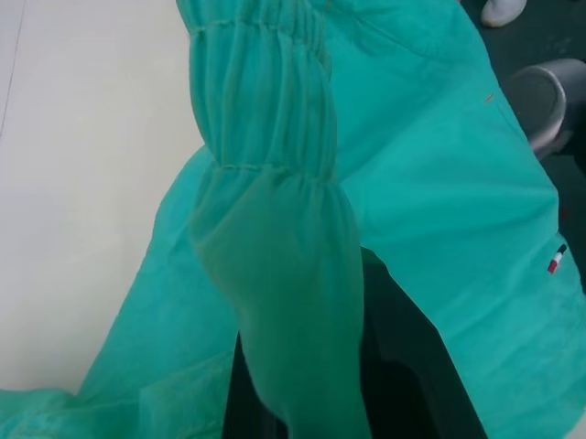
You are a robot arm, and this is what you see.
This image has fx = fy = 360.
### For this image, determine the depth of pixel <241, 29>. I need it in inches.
2.6 in

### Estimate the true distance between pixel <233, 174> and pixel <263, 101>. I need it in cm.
1.5 cm

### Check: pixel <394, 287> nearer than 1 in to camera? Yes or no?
No

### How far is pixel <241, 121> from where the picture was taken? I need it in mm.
65 mm

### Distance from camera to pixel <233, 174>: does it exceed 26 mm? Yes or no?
Yes

